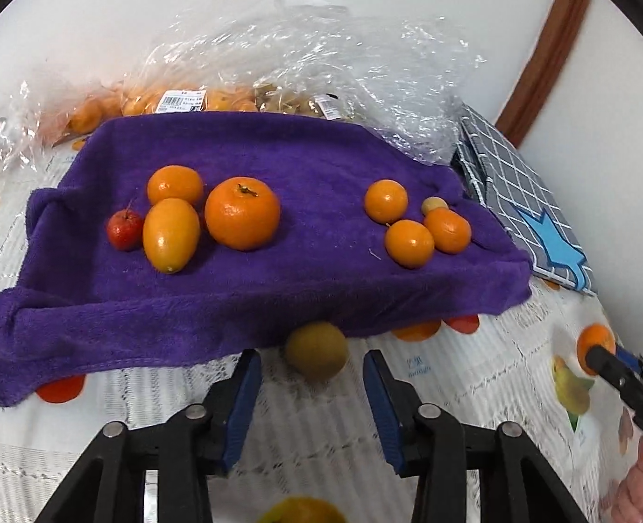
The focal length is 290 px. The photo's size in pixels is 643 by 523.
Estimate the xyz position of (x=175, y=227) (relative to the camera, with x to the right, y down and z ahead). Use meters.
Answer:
(-0.072, -0.018, 0.129)

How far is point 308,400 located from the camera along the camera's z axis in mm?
120

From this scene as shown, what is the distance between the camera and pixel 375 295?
0.420 ft

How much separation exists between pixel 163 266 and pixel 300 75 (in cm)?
29.3

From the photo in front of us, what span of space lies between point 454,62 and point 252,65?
0.241 metres

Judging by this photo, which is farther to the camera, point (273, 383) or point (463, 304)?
point (463, 304)

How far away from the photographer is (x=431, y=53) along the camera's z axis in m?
0.239

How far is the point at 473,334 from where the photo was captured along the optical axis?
0.175m

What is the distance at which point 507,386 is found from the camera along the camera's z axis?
15.1 cm

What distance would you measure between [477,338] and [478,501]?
0.111 m

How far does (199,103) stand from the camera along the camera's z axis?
26.4 cm

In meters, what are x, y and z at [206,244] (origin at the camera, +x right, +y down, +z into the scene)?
(-0.067, -0.011, 0.158)

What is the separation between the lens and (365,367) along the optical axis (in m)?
0.109

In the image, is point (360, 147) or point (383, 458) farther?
point (360, 147)

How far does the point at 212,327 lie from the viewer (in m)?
0.101

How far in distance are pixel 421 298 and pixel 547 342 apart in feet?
0.542

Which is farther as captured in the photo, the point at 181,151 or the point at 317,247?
the point at 181,151

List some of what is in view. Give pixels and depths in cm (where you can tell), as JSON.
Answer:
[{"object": "table", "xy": [35, 450]}, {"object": "towel", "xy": [269, 287]}, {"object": "cushion", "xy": [517, 193], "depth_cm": 34.4}]
